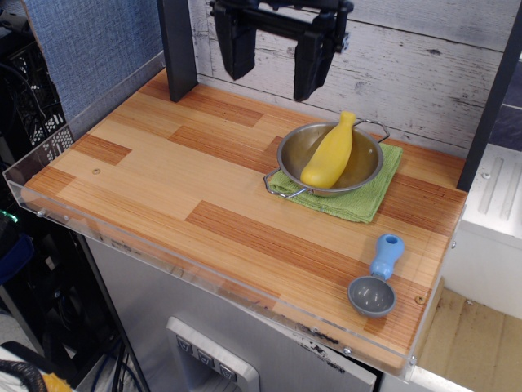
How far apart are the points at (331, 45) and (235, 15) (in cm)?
6.9
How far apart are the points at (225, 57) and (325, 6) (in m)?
0.087
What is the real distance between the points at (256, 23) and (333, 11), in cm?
5.9
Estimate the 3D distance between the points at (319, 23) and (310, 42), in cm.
1.2
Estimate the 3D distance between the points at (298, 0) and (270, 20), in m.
0.028
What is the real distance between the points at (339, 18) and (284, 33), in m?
0.041
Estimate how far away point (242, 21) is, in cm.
32.9
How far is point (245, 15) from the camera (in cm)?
32.5
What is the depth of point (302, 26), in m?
0.308
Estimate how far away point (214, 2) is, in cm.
33.5
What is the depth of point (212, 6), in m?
0.335
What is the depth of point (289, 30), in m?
0.312
